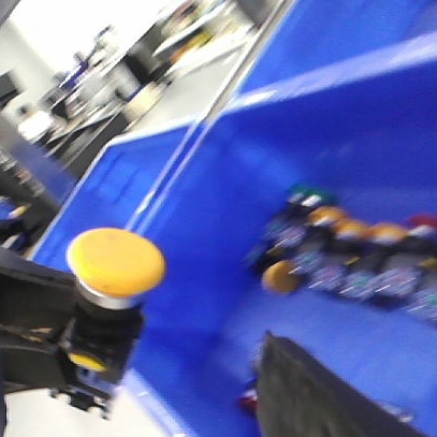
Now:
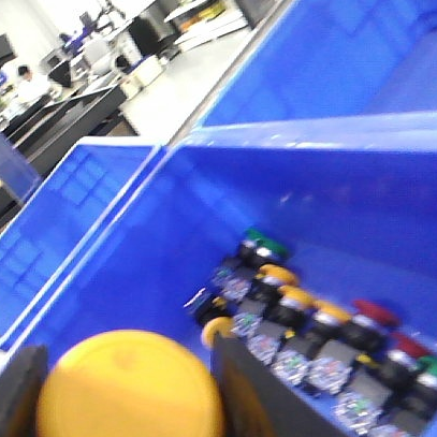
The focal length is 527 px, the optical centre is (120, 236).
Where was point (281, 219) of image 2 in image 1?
[326, 167]
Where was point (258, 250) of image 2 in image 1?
[305, 201]
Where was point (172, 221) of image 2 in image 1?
[221, 183]
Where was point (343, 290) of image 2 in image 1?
[394, 218]
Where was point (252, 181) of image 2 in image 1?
[297, 132]
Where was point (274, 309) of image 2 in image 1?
[332, 243]
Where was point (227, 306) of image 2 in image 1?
[283, 253]
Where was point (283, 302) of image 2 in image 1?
[340, 235]
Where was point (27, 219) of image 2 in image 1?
[68, 218]
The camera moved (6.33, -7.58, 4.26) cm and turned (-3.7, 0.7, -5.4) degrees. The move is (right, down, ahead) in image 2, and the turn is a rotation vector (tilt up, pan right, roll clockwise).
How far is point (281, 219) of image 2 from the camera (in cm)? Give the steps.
Match in image 1: (326, 167)
Lens distortion: small
With the camera's turn undone = (326, 167) rotated by (3.7, -0.7, 5.4) degrees = (328, 152)
Disparity in y = 152 − 219 = -67 px
Pixels from centre = 152 − 236 = -84 px
Depth = (focal length × move down − pixels from centre × move ahead) ÷ disparity = (527 × (-7.58) − (-84) × 4.26) ÷ (-67) = (-3994.66 − (-357.84)) ÷ (-67) = -3636.82 ÷ (-67) = 54.3 cm
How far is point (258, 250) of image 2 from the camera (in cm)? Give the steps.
Match in image 1: (305, 201)
Lens distortion: small
With the camera's turn undone = (305, 201) rotated by (3.7, -0.7, 5.4) degrees = (303, 184)
Disparity in y = 184 − 250 = -66 px
Pixels from centre = 184 − 236 = -52 px
Depth = (focal length × move down − pixels from centre × move ahead) ÷ disparity = (527 × (-7.58) − (-52) × 4.26) ÷ (-66) = (-3994.66 − (-221.52)) ÷ (-66) = -3773.14 ÷ (-66) = 57.2 cm
